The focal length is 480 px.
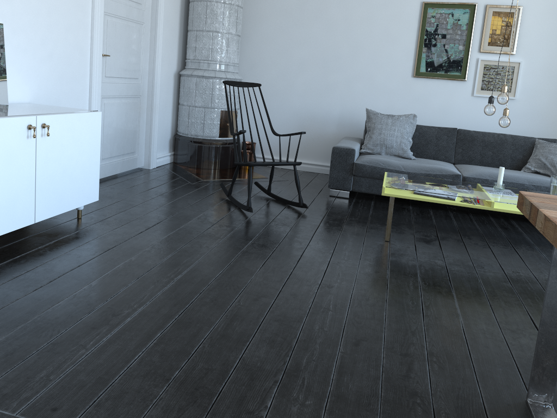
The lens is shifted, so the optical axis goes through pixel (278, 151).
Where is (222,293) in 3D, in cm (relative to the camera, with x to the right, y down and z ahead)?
(-27, 68, 231)

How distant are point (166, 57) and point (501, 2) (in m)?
3.60

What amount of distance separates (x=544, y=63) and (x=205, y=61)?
11.8 feet

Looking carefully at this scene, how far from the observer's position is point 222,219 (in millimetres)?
3514

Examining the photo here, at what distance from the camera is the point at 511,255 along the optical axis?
10.8 ft

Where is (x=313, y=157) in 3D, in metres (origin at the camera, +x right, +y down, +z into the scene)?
(0.41, 0.07, 5.72)

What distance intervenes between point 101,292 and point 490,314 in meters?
1.87

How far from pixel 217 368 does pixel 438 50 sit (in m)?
4.46

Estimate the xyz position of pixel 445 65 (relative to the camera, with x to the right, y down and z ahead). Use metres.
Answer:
(1.83, -0.94, 5.24)

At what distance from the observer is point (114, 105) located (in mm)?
4420

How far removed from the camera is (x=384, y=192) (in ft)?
10.7

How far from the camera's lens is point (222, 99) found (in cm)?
530

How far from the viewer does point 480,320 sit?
2278 millimetres

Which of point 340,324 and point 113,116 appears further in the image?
point 113,116

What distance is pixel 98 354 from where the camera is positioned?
1742 millimetres

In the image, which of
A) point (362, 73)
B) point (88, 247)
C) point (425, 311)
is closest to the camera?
point (425, 311)

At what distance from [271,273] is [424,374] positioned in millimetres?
1014

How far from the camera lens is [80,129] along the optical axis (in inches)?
119

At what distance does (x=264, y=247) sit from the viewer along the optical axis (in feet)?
9.85

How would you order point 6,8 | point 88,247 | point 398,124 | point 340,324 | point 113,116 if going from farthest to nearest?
point 398,124
point 113,116
point 6,8
point 88,247
point 340,324

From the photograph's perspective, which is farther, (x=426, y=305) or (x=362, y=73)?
(x=362, y=73)

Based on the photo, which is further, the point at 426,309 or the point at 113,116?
the point at 113,116

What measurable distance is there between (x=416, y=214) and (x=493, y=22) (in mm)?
2368
